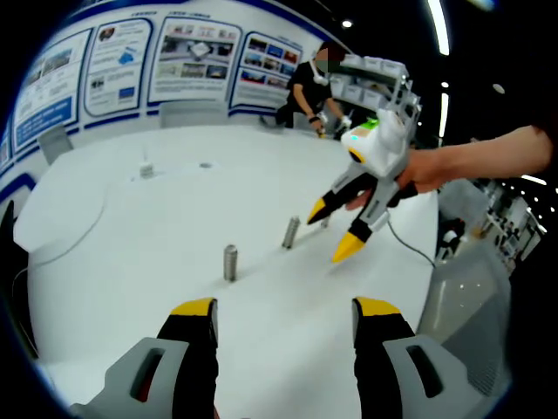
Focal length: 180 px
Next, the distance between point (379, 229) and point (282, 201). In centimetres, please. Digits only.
23.8
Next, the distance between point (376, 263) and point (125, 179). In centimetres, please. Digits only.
59.8
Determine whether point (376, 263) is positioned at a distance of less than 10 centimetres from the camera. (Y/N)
N
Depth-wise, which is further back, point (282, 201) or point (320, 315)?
point (282, 201)
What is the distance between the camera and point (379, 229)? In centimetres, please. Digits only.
21.2
